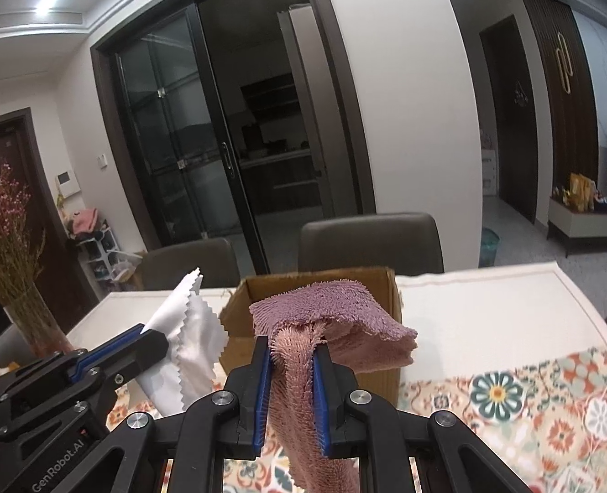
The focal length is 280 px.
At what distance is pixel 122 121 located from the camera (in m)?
1.494

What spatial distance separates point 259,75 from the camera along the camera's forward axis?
299.8 centimetres

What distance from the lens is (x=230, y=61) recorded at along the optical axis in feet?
9.681

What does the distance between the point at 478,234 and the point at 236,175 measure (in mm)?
1398

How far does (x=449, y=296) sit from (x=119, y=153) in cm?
199.0

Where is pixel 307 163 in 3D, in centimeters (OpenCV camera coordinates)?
(5.8, -100.5, 330.3)

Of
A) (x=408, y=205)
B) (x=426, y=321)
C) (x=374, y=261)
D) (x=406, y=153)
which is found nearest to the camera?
(x=426, y=321)

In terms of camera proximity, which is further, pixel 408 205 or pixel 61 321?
pixel 61 321

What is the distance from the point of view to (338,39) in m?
1.056

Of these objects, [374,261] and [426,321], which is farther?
[374,261]

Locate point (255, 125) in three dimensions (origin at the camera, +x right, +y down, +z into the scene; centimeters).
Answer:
(-61.7, -163.6, 348.9)

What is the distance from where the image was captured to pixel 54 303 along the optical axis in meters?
1.457

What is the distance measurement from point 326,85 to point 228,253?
110.8cm

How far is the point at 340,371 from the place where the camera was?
9.0cm

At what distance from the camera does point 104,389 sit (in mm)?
89

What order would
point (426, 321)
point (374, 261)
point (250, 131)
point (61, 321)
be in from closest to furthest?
point (426, 321) < point (374, 261) < point (61, 321) < point (250, 131)

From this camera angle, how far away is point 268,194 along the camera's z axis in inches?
140.33

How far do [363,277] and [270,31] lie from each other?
3404 millimetres

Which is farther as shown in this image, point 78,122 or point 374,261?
point 78,122

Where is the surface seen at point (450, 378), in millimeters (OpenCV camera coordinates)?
(225, 193, 349)

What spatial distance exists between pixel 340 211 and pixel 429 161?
2.056 ft

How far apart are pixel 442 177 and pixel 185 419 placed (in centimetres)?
144.6

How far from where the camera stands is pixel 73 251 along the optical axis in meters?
1.636
